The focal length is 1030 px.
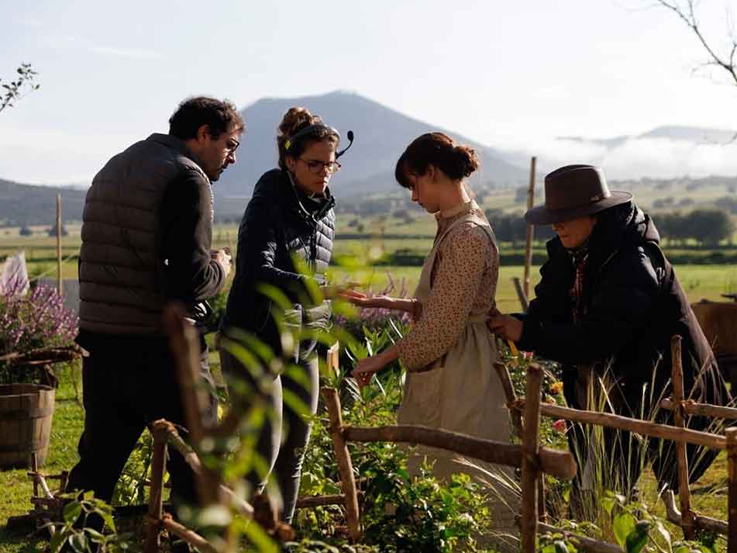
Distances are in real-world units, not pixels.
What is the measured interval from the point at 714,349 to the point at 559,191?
6.17m

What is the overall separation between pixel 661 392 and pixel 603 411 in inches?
7.8

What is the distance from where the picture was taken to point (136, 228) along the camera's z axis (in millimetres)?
3011

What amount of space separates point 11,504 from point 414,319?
2.75 meters

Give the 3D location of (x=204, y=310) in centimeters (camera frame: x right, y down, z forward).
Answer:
(-52, 11, 324)

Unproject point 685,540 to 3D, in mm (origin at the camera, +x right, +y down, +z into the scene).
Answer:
(875, 729, 2828)

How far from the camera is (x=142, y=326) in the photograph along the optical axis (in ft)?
10.1

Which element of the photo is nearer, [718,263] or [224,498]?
[224,498]

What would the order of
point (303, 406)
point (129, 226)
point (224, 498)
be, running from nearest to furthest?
point (224, 498)
point (303, 406)
point (129, 226)

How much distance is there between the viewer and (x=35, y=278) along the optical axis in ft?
42.9

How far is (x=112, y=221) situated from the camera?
9.93 ft

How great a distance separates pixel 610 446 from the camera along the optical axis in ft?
11.7

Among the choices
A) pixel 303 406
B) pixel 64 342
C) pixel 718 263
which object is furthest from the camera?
pixel 718 263

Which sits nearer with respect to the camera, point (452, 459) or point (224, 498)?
point (224, 498)

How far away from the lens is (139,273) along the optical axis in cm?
305

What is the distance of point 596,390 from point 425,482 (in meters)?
0.96

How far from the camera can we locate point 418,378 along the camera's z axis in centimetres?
322

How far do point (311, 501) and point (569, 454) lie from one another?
5.86 ft

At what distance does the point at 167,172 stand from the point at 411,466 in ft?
3.90

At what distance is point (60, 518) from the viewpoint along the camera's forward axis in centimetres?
347

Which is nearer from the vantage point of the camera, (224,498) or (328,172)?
(224,498)

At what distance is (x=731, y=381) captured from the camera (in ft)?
28.6

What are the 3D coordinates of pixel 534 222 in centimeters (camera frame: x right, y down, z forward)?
(54, -18, 337)
